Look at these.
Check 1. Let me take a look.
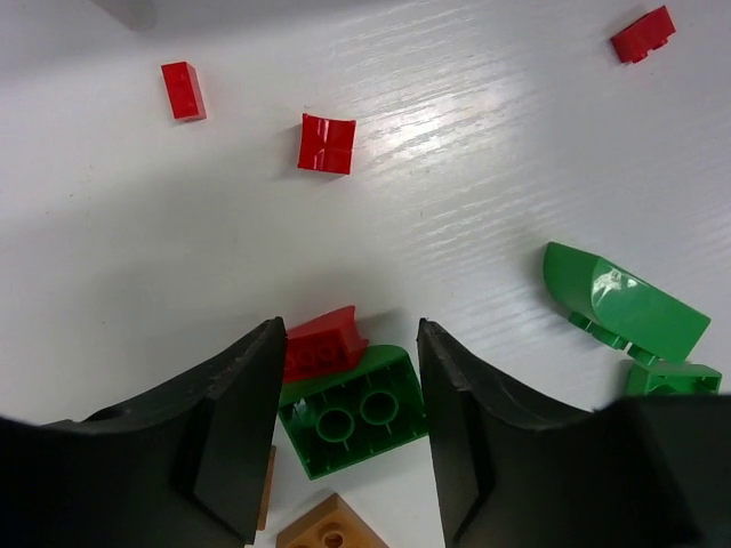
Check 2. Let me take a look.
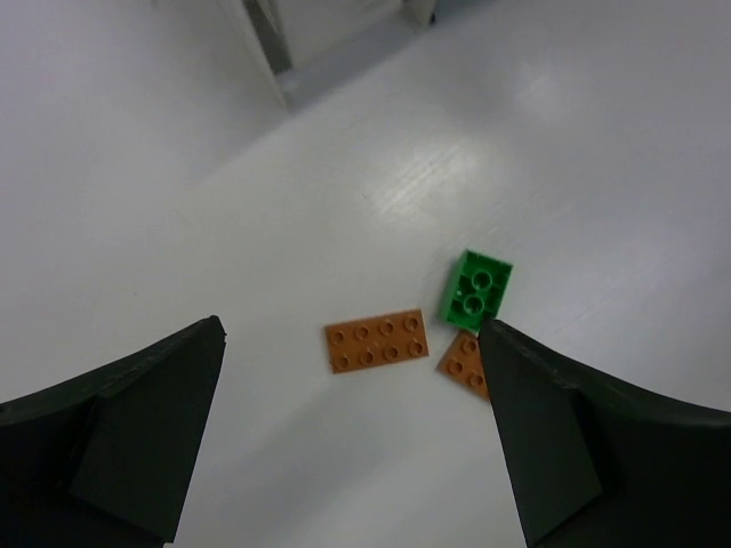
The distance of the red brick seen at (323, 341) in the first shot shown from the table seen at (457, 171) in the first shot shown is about 7.5 centimetres.
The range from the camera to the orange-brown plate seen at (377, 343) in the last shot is 29.0 centimetres.
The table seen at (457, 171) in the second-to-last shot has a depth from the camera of 15.8 centimetres.
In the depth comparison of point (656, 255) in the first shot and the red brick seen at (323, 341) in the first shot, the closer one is the red brick seen at (323, 341) in the first shot.
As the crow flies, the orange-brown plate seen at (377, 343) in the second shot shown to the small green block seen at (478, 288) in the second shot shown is 7.3 centimetres.
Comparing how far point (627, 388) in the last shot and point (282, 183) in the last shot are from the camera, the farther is point (282, 183) in the last shot.
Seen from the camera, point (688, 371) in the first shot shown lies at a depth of 17.4 centimetres.
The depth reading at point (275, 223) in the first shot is 15.5 centimetres.
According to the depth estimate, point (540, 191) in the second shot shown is 30.1 centimetres from the camera.
